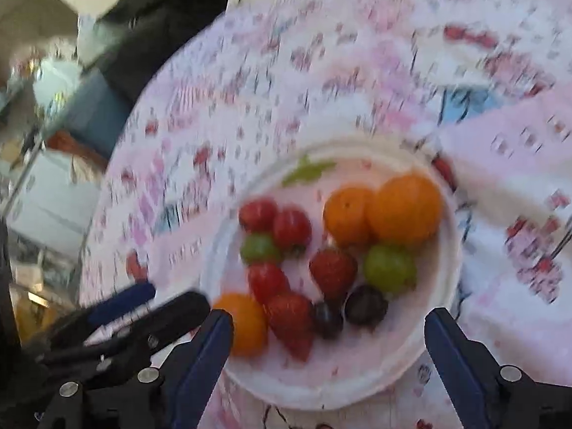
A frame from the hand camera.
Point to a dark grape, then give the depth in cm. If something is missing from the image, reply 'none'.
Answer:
(365, 305), 17.5 cm
